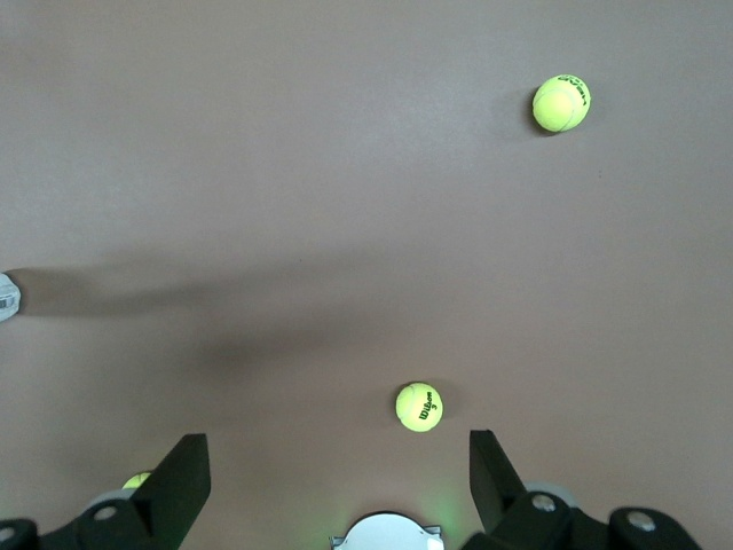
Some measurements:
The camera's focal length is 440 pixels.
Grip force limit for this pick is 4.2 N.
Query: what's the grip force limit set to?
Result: 4.2 N
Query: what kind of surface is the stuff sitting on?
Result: A plain, smooth grey-brown surface with some soft shadows on it.
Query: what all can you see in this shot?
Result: Yellow-green tennis balls, black gripper fingers, a white rounded part at the bottom edge, and a pale object cut off at the left edge.
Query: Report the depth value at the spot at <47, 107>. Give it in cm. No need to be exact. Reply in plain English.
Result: Around 60 cm.
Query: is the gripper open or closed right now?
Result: open
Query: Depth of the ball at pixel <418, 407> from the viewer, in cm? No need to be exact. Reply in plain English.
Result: 63 cm, roughly.
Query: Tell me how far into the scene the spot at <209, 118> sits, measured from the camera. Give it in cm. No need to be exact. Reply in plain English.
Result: It's 60 cm away.
